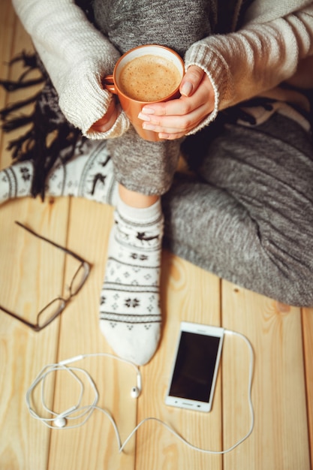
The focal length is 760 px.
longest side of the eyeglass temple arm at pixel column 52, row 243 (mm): 139
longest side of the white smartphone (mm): 128
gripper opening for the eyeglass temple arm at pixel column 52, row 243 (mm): 5
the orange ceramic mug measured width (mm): 95
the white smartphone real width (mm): 68
